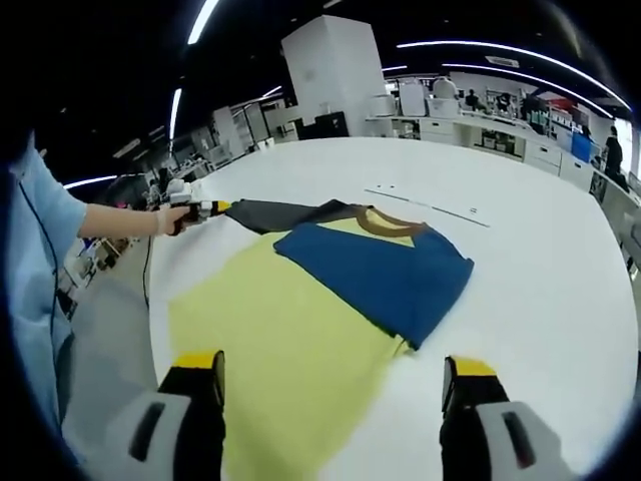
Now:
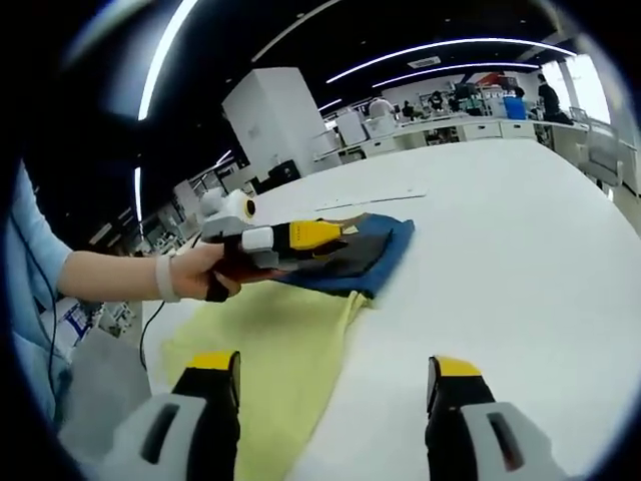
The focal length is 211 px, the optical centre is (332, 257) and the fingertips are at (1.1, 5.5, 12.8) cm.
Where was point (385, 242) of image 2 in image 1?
[442, 277]
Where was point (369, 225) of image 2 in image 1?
[426, 244]
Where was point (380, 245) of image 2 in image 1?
[437, 281]
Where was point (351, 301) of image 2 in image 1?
[395, 346]
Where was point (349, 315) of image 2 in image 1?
[388, 359]
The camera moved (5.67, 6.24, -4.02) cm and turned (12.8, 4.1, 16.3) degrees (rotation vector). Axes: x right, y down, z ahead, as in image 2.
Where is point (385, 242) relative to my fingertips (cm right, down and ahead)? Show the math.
In image 1: (442, 277)
Lens distortion: small
Corrected for the turn = (442, 277) rotated by (-12.8, -4.1, -16.3) degrees = (434, 294)
Shift in y = 294 - 242 = 52 px
Pixels from centre = 294 - 257 = 37 px
Depth = (focal length * move down - pixels from centre * move ahead) / shift = (211 * 6.24 - 37 * (-4.02)) / 52 = (1316.64 - (-148.74)) / 52 = 1465.38 / 52 = 28.2 cm
Right of the camera ≈ 7.3 cm
Down from the camera ≈ -2.1 cm
From the fingertips = (right, down, depth) - fingertips = (7.3, -2.1, 28.2) - (1.1, 5.5, 12.8) = (6.2, -7.6, 15.4) cm
Would closing now pinch that exact spot? no
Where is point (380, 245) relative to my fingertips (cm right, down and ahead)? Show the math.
In image 1: (437, 281)
Lens distortion: small
Corrected for the turn = (437, 281) rotated by (-12.8, -4.1, -16.3) degrees = (431, 299)
Shift in y = 299 - 245 = 54 px
Pixels from centre = 299 - 257 = 42 px
Depth = (focal length * move down - pixels from centre * move ahead) / shift = (211 * 6.24 - 42 * (-4.02)) / 54 = (1316.64 - (-168.84)) / 54 = 1485.48 / 54 = 27.5 cm
Right of the camera ≈ 6.5 cm
Down from the camera ≈ -1.5 cm
From the fingertips = (right, down, depth) - fingertips = (6.5, -1.5, 27.5) - (1.1, 5.5, 12.8) = (5.4, -7.0, 14.7) cm
Would closing now pinch that exact spot? no
